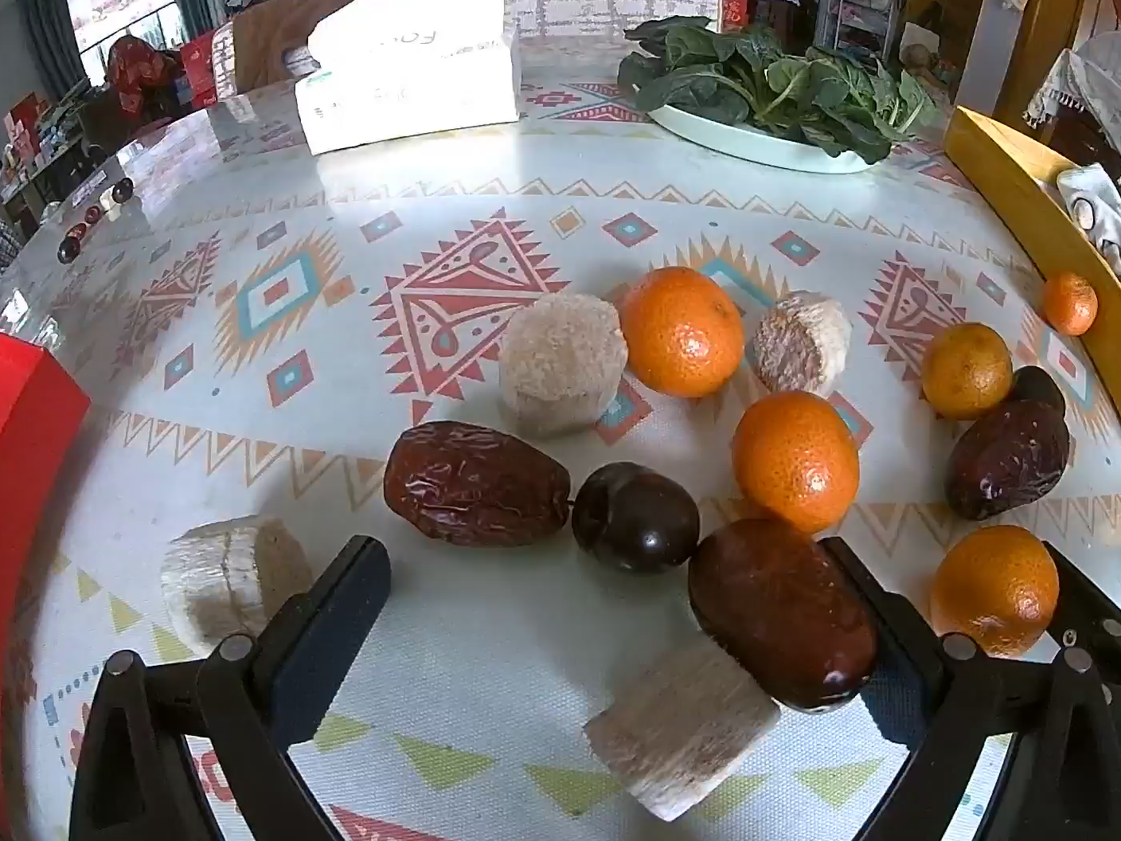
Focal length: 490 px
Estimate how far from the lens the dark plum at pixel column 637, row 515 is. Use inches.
I'd say 3.7in.
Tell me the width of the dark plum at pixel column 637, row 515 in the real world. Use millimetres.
About 27mm across.
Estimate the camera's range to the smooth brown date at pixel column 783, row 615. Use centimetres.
Its depth is about 7.7cm.
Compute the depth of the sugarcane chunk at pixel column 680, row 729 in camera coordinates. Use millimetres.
Around 73mm.
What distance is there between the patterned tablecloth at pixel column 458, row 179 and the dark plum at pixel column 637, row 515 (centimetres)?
I get 20.0cm.
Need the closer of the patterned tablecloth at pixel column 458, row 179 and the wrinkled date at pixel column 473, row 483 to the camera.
Looks like the wrinkled date.
